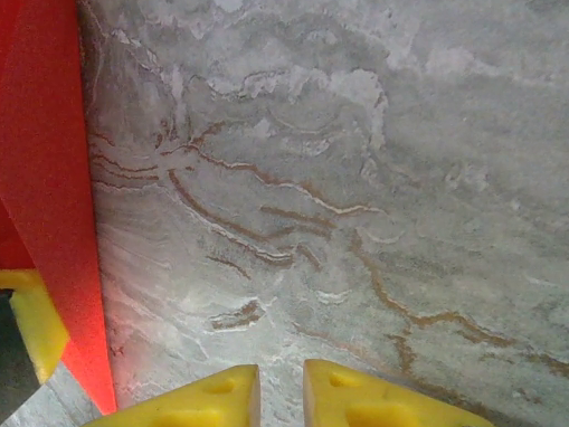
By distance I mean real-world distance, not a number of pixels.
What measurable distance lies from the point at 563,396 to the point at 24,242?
0.518ft

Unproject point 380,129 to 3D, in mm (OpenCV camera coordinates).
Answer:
(20, -17, 91)

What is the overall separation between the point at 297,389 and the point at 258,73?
0.08 metres

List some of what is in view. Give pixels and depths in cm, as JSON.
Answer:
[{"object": "grey marble-patterned table", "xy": [366, 172], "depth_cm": 9.4}, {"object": "marbled grey table", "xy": [388, 172], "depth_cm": 9.1}]

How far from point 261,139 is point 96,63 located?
0.271 ft

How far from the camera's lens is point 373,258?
0.317 feet

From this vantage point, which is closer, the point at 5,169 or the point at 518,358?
the point at 518,358

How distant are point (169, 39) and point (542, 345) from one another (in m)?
0.12

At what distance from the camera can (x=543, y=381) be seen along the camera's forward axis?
7.9 centimetres

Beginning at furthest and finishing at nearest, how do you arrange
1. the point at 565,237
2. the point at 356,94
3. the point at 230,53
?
the point at 230,53, the point at 356,94, the point at 565,237

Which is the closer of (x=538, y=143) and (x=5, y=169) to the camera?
(x=538, y=143)

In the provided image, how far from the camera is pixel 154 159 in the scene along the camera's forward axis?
0.14 meters

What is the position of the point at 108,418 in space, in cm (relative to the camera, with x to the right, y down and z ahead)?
(-2.8, 3.3, 6.8)

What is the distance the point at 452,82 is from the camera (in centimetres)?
8.0

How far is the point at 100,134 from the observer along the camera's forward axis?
161 millimetres

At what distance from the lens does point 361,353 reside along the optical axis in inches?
4.05

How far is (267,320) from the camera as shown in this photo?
0.12 meters

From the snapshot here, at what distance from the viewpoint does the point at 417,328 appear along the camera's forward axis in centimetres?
9.3
